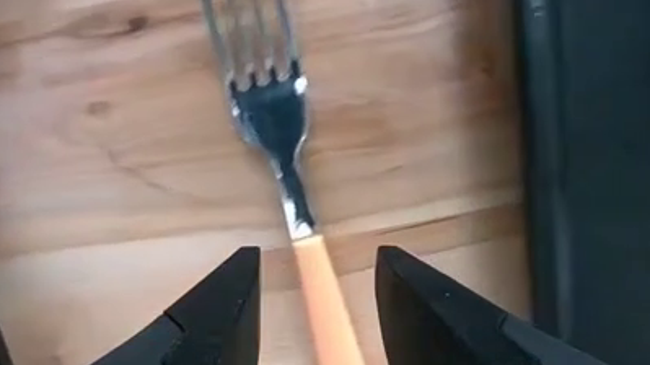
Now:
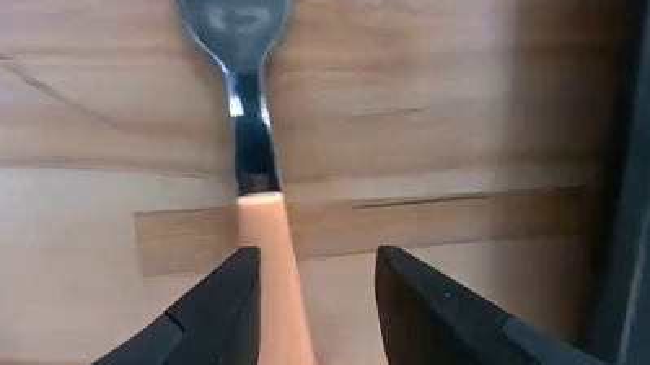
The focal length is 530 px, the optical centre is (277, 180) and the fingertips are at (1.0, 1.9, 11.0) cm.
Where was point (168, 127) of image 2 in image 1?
[242, 201]
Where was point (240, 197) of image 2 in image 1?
[293, 240]
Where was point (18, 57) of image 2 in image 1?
[141, 169]
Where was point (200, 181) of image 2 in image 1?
[266, 233]
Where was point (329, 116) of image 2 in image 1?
[346, 178]
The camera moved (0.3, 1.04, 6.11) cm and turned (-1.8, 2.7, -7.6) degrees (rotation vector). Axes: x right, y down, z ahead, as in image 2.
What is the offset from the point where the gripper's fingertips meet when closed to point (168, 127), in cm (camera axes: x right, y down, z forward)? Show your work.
In image 1: (242, 201)
Lens distortion: small
With the camera's turn undone = (242, 201) rotated by (1.8, -2.7, 7.6) degrees = (216, 178)
Parallax in y = 178 − 127 = 51 px
Pixels from centre = 178 − 180 = -2 px
Depth = (focal length × move down − pixels from centre × move ahead) / parallax = (530 × 1.04 − (-2) × 6.11) / 51 = (551.2 − (-12.22)) / 51 = 563.42 / 51 = 11.0 cm
Right of the camera = (x − centre x) × depth / focal length = (168 − 277) × 11.0 / 530 = -2.3 cm
Down from the camera = (y − centre y) × depth / focal length = (127 − 180) × 11.0 / 530 = -1.1 cm
Offset = (right, down, depth) − fingertips = (-2.3, -1.1, 11.0) − (1.0, 1.9, 11.0) = (-3.3, -3.0, 0.0) cm
Between the fingers? no
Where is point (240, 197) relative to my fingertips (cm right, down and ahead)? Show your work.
In image 1: (293, 240)
Lens distortion: small
With the camera's turn undone = (293, 240) rotated by (1.8, -2.7, 7.6) degrees = (261, 223)
Parallax in y = 223 − 197 = 26 px
Pixels from centre = 223 − 180 = 43 px
Depth = (focal length × move down − pixels from centre × move ahead) / parallax = (530 × 1.04 − 43 × 6.11) / 26 = (551.2 − 262.73) / 26 = 288.47 / 26 = 11.1 cm
Right of the camera = (x − centre x) × depth / focal length = (240 − 277) × 11.1 / 530 = -0.8 cm
Down from the camera = (y − centre y) × depth / focal length = (197 − 180) × 11.1 / 530 = 0.4 cm
Offset = (right, down, depth) − fingertips = (-0.8, 0.4, 11.1) − (1.0, 1.9, 11.0) = (-1.8, -1.5, 0.1) cm
Between the fingers? maybe
